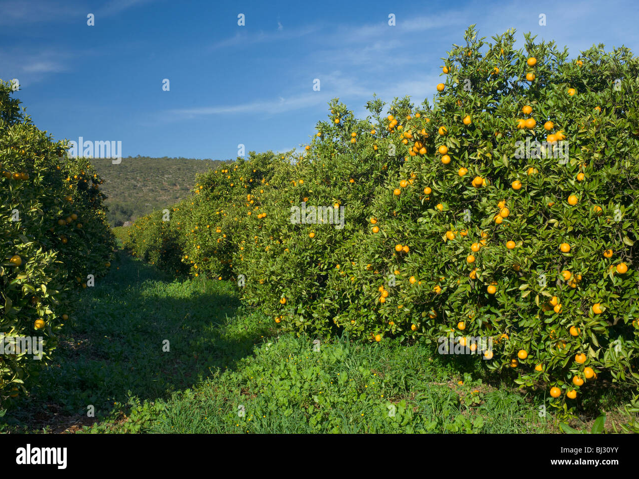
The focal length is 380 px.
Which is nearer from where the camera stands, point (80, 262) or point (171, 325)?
point (80, 262)

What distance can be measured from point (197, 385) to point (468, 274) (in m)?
4.22

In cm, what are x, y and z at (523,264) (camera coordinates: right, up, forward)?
(197, -24, 373)

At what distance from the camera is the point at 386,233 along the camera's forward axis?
533 cm

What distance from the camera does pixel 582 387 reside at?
4425 mm

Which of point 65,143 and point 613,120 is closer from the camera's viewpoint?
point 613,120

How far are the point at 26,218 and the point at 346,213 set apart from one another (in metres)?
4.34

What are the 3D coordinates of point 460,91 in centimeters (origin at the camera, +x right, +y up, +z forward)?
(168, 177, 460)

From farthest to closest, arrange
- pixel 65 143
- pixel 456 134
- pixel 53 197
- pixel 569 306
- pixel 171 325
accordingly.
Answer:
pixel 171 325 → pixel 65 143 → pixel 53 197 → pixel 456 134 → pixel 569 306

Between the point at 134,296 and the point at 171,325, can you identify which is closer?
the point at 171,325

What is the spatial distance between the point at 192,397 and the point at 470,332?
3667mm

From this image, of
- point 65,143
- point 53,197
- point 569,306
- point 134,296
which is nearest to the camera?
point 569,306

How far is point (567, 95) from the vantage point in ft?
13.6

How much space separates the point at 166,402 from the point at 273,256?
3.01m

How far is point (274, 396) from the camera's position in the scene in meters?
4.92

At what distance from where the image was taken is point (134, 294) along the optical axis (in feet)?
36.3

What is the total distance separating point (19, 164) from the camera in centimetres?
454

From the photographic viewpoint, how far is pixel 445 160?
14.4ft

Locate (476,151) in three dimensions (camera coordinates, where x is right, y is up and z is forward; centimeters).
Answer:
(174, 98, 429)

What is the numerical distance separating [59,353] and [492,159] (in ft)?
23.4

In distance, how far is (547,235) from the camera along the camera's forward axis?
3.75 meters

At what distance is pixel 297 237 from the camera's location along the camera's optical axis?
671cm

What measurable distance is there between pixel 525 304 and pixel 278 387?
316 centimetres
